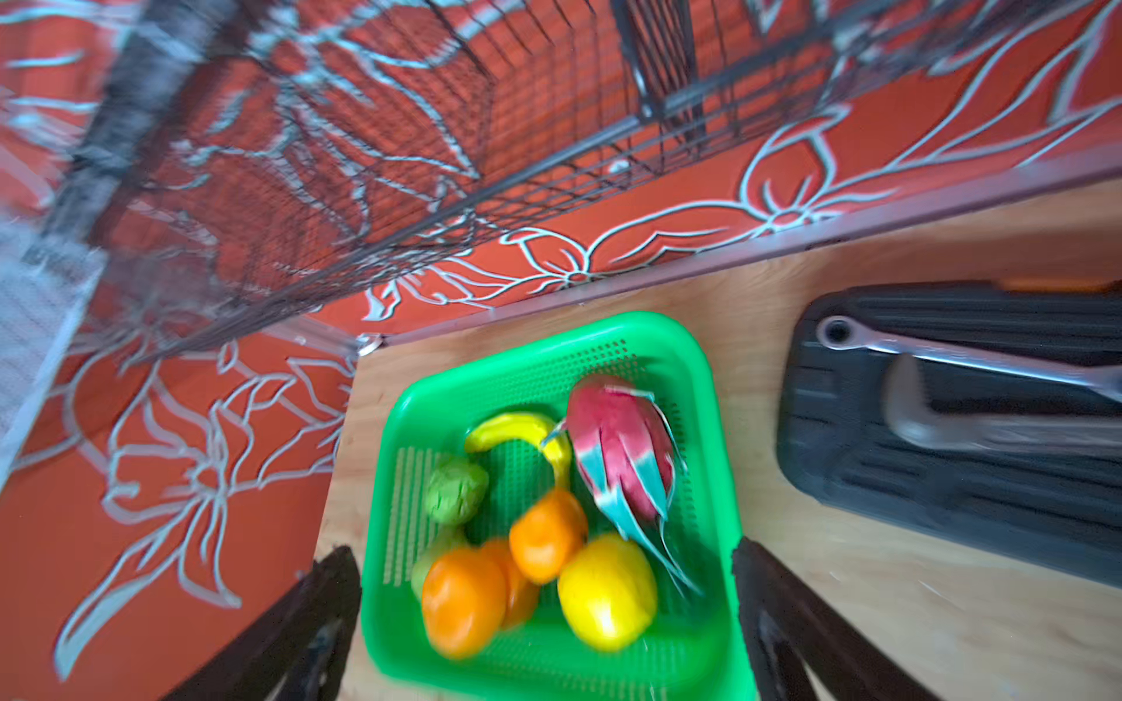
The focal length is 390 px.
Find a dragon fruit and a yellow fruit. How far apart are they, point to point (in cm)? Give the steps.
Dragon fruit: at (620, 448), depth ≈ 30.8 cm
Yellow fruit: at (606, 592), depth ≈ 28.7 cm
Difference in the image plane ≈ 9.4 cm
Depth difference = 30.8 - 28.7 = 2.1 cm
Distance = √(difference in the image plane² + depth difference²) = √(9.4² + 2.1²) = 9.6 cm
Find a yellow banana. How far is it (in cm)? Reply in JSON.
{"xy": [516, 428], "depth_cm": 43.4}
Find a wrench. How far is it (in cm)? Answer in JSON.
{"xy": [972, 364], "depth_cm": 22.2}
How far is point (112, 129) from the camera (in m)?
0.29
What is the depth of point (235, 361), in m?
0.62
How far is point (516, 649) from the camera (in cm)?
33.8
